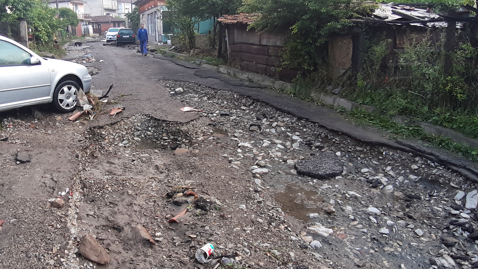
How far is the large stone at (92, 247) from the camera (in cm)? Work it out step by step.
Edges: (81, 238), (107, 264)
Real size: about 29.8 cm
Size in pixels = sqrt((107 - 81)^2 + (264 - 238)^2) = 37 px
Focal length: about 440 px
Depth = focal length * real size / size in pixels = 440 * 29.8 / 37 = 354.4 cm
